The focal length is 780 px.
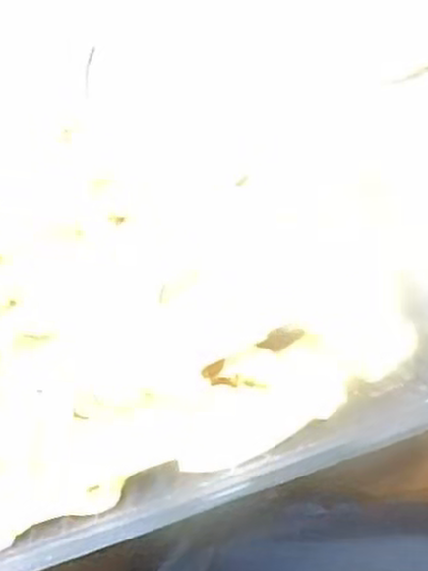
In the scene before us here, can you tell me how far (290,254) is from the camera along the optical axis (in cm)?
28.4

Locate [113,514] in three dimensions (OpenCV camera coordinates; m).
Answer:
(-0.037, 0.084, 0.277)

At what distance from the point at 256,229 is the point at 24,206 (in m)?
0.08

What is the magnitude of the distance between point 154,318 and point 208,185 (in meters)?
0.05

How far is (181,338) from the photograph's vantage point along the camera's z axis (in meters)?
0.28

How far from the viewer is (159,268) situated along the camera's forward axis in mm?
272

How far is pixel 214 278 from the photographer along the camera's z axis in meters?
0.28

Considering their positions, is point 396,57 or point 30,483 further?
point 396,57

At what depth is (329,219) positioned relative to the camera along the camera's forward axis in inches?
11.27

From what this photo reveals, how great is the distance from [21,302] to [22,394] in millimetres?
31

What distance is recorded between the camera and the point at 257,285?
283mm

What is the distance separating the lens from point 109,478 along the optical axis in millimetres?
275

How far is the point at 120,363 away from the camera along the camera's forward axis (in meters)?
0.27

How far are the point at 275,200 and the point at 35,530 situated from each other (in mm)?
150

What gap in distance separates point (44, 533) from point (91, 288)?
9.3 centimetres

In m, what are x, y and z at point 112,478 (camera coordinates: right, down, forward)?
(-0.037, 0.070, 0.275)

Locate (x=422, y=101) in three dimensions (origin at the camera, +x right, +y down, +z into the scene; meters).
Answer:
(0.075, -0.065, 0.296)

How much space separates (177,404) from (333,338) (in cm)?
6.1

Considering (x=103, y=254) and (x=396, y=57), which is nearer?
(x=103, y=254)

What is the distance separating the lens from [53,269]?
10.55 inches
